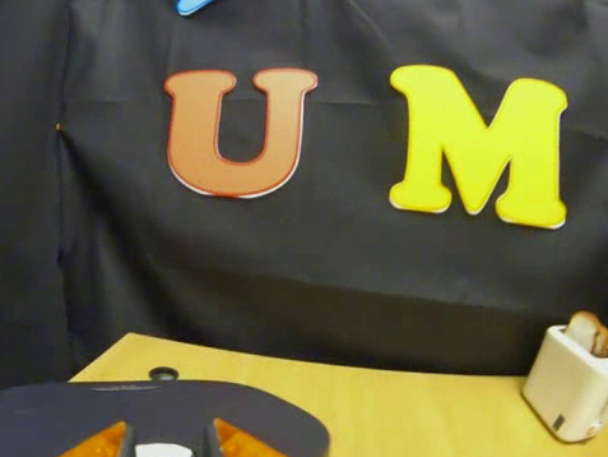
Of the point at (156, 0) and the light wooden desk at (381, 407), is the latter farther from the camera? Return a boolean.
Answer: False
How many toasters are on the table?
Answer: One
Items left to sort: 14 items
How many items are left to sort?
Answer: 14 items
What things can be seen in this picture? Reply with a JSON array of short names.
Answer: ["orange-brown letter U", "yellow letter M", "part of a blue shape", "black cloth backdrop", "light wooden table", "white toaster with bread", "dark rounded flat object", "orange-tipped gripper"]
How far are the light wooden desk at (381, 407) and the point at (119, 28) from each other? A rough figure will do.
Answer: About 103 cm.
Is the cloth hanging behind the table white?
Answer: No, it's black
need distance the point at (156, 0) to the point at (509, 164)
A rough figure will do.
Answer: About 82 cm.
